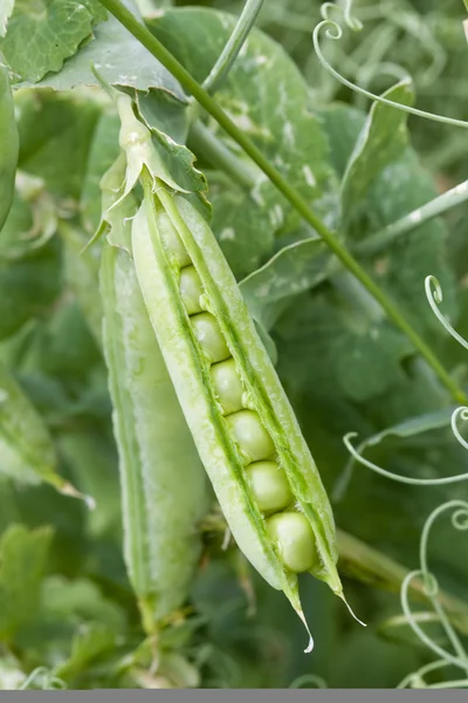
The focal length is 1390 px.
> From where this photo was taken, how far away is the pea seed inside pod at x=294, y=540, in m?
about 0.220 meters
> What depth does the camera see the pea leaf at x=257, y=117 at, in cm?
about 29.5 centimeters
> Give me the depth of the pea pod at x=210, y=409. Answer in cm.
about 22.1 centimeters
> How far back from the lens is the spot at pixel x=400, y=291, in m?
about 0.339 meters
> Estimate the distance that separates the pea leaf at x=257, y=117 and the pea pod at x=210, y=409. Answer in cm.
about 9.5 centimeters
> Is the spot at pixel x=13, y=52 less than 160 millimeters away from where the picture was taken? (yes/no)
no
